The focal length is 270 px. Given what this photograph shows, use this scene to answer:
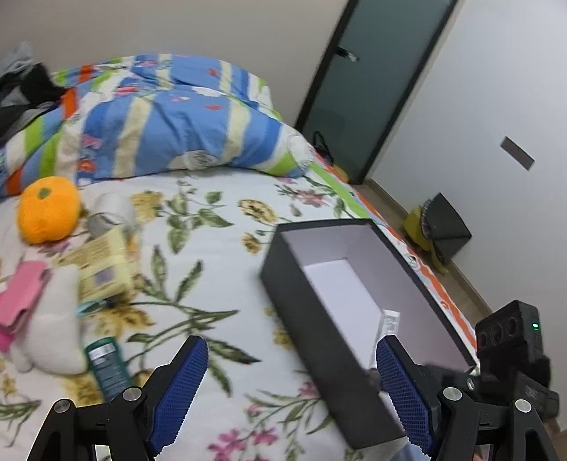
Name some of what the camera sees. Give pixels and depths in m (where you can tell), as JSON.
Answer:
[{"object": "green tube", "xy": [108, 366], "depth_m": 0.249}, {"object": "dark box", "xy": [331, 318], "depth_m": 0.291}, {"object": "pink pouch", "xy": [15, 305]}, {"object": "yellow packet", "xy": [105, 265], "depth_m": 0.312}]

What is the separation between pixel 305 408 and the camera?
30.3cm

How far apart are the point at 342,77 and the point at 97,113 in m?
1.384

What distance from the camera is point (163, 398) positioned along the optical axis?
6.6 cm

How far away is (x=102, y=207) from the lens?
0.337 meters

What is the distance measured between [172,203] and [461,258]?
1.896 metres

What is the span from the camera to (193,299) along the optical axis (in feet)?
1.257

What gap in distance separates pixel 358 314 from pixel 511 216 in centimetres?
161.5

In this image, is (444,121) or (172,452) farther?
(444,121)

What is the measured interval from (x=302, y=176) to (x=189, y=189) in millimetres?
335

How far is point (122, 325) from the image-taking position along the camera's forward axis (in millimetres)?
311

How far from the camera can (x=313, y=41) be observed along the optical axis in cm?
117.1

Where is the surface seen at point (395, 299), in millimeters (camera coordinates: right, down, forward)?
(201, 119, 443)

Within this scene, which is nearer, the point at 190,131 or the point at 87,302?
the point at 87,302

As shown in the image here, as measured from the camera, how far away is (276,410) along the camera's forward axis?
0.290 metres

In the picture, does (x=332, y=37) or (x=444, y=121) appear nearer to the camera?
(x=332, y=37)

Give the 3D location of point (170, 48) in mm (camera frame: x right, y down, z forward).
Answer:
(-475, -785, 879)

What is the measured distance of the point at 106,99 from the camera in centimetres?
48.4
